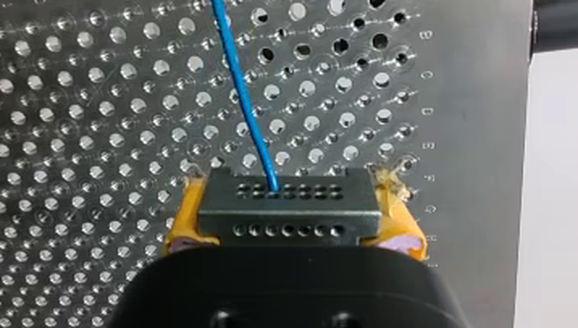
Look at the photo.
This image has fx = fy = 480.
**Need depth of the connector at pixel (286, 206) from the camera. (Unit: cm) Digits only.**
11.0

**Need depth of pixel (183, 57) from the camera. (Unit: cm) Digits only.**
27.1

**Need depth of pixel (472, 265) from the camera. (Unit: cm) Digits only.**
32.3

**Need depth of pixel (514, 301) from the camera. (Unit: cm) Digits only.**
33.1

